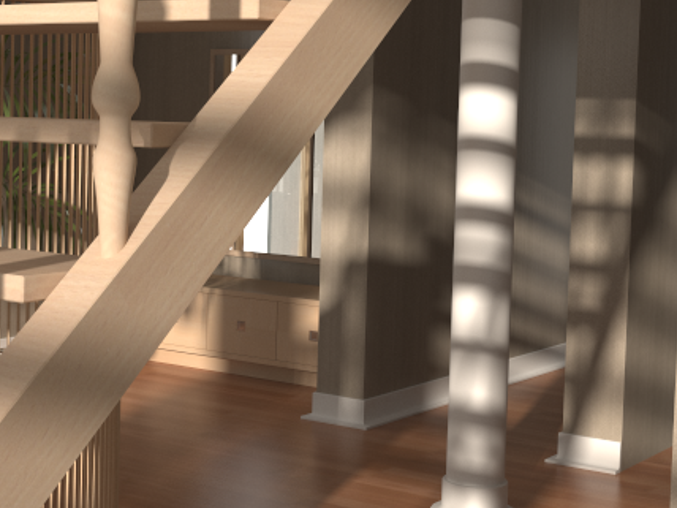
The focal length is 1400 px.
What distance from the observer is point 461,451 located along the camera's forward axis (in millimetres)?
4853

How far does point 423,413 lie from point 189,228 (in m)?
5.02

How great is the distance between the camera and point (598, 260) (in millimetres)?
5601

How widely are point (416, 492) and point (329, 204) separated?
158cm

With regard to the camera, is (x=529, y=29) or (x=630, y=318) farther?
(x=529, y=29)

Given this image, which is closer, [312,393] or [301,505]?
[301,505]

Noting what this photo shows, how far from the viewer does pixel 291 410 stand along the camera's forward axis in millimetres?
6546

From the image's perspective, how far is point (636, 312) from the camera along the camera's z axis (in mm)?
5639

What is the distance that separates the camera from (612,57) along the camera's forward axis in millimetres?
5512

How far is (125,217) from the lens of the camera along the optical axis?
1578 mm

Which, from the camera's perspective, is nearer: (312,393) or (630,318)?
(630,318)

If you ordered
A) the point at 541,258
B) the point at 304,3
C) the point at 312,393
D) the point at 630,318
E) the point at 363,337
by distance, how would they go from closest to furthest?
the point at 304,3 → the point at 630,318 → the point at 363,337 → the point at 312,393 → the point at 541,258

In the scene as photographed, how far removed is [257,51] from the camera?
183 centimetres

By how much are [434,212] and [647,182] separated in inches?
50.8

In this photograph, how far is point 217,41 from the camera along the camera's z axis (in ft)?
26.0

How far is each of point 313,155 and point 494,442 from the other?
306cm

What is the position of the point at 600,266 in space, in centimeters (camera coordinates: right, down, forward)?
(103, 5, 560)

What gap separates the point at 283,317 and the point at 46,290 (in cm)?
553

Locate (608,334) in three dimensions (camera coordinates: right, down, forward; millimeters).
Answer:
(1063, 317, 5602)

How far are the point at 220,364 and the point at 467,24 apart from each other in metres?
3.21

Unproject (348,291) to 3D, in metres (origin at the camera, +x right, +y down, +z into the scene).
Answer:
(0.04, 0.17, 6.26)

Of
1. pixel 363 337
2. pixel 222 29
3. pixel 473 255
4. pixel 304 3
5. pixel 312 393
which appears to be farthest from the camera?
pixel 312 393

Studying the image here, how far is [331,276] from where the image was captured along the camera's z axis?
20.7 feet
